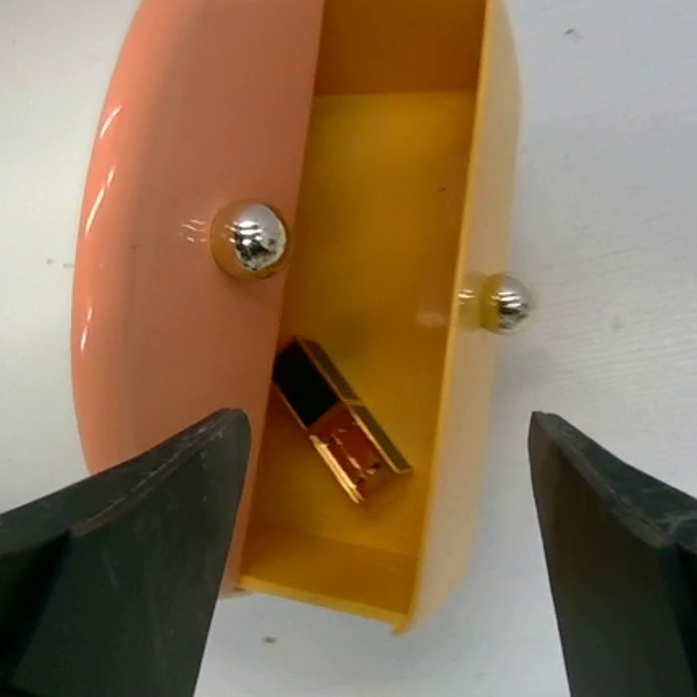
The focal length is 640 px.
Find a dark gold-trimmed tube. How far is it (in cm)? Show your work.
Position in the image: (340, 419)
Endpoints: (282, 348), (376, 478)
Apparent span = √((376 − 282)² + (478 − 348)²) = 160 px
Actual span ≈ 6.8 cm
Depth = focal length × actual span / apparent span = 640 × 6.8 / 160 = 27.2 cm
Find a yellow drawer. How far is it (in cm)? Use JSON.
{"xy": [390, 170], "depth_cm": 29.2}
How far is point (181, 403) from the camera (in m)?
0.172
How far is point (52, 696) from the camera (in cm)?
7.4
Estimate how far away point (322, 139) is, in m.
0.301
